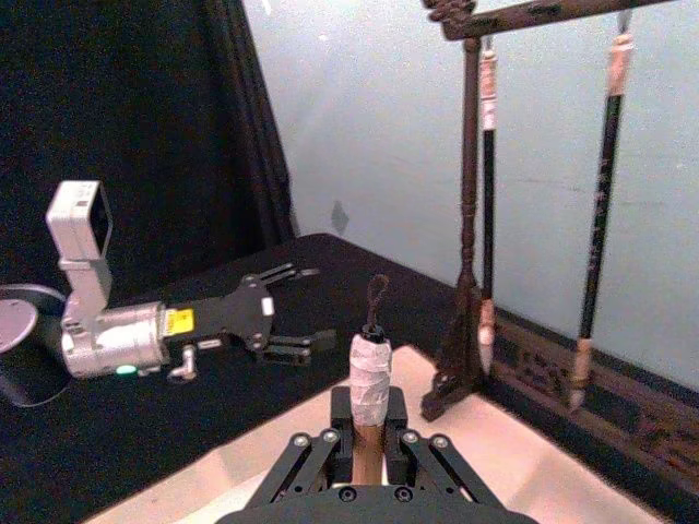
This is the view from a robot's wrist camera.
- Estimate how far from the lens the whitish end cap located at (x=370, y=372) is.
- 5.2 inches
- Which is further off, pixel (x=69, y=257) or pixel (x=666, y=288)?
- pixel (x=666, y=288)
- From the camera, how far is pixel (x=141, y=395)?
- 20.9 inches
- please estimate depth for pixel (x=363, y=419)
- 5.5 inches
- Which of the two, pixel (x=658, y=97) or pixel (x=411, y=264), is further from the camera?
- pixel (x=411, y=264)
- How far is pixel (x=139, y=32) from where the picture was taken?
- 31.5 inches
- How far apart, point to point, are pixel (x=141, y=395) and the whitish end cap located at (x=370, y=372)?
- 19.5 inches
